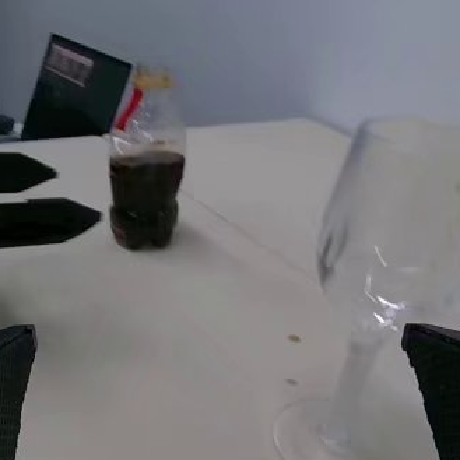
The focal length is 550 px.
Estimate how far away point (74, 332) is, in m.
0.386
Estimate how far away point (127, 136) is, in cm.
44.0
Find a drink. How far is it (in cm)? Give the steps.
Position in the image: (146, 178)
Edges: (147, 151), (147, 243)
Size in the image = 243 - 151 = 92 px
Real size ~ 8.2 cm
Depth = focal length * real size / size in the image = 550 * 8.2 / 92 = 49.0 cm
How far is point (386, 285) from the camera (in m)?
0.216
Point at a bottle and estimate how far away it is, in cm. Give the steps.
Position in the image: (148, 136)
Edges: (148, 67), (148, 245)
Size in the image = 245 - 67 = 178 px
Real size ~ 14.7 cm
Depth = focal length * real size / size in the image = 550 * 14.7 / 178 = 45.4 cm
